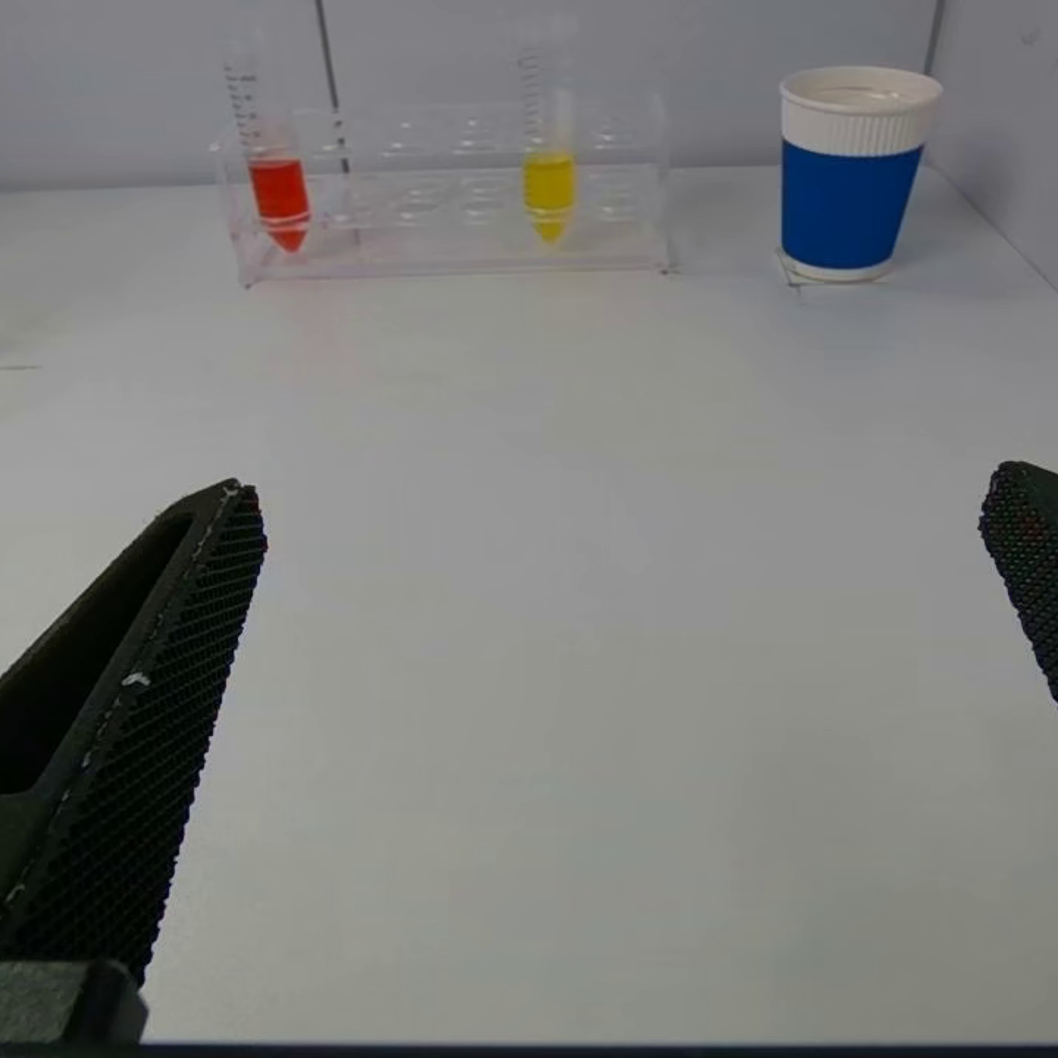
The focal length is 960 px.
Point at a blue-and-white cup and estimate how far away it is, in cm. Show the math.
Location: (858, 108)
Edges: (861, 66), (861, 279)
Size in the image = 279 - 66 = 213 px
Physical size ≈ 10.8 cm
Depth = focal length * physical size / size in the image = 960 * 10.8 / 213 = 48.7 cm
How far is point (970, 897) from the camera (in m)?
0.231
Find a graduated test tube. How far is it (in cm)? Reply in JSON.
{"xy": [257, 97], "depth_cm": 57.0}
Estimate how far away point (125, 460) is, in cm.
39.4
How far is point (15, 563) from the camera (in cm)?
34.5
